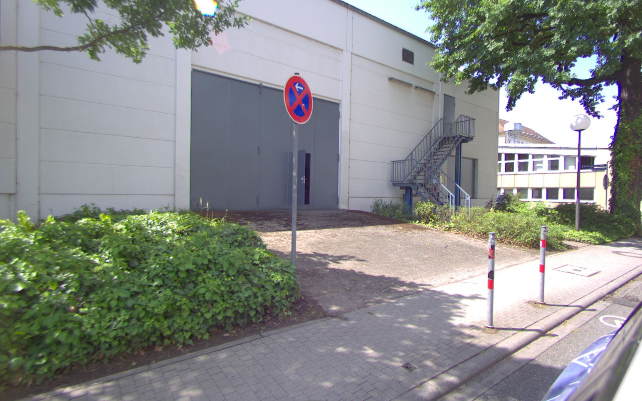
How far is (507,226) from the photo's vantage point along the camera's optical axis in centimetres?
877

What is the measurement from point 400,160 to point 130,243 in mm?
12584

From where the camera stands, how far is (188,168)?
9.82 metres

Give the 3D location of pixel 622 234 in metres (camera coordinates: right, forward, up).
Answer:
(10.39, 11.27, -1.22)

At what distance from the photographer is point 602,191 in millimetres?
26600

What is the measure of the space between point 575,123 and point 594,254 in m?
5.01

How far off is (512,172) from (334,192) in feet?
86.2

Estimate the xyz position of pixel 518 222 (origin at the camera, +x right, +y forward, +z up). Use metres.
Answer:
(5.24, 8.60, -0.64)

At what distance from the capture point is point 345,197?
13.5 meters

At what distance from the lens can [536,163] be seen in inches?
1216

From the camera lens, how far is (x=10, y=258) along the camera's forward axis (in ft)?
10.3

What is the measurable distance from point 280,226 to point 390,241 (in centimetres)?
274

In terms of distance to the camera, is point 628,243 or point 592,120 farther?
point 592,120

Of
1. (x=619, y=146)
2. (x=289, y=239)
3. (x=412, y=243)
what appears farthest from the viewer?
(x=619, y=146)

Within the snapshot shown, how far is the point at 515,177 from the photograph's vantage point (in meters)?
31.9

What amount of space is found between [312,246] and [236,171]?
5115 millimetres

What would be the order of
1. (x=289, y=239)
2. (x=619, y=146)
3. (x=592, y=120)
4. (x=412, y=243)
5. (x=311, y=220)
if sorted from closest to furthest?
(x=289, y=239)
(x=412, y=243)
(x=311, y=220)
(x=592, y=120)
(x=619, y=146)

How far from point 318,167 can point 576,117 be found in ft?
28.6

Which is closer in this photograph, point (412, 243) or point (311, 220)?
point (412, 243)

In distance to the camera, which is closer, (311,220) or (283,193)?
(311,220)

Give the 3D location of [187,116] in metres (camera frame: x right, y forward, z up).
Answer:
(-3.82, 9.77, 2.27)

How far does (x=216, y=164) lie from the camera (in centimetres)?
1042

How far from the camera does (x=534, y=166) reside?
101 feet
